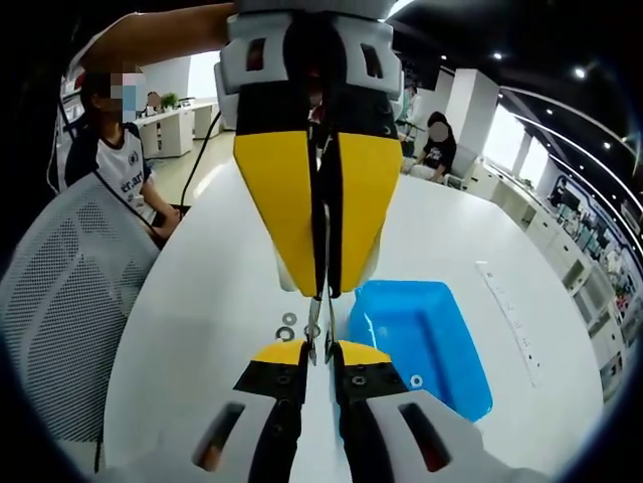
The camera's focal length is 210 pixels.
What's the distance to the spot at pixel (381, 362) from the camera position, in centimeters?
7.9 cm
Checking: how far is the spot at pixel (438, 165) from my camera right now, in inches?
71.9 in
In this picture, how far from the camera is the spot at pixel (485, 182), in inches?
91.7 in
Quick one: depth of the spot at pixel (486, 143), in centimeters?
301.8 cm
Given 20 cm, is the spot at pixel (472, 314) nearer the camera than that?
no
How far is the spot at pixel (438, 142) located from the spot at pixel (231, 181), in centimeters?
207.4 cm
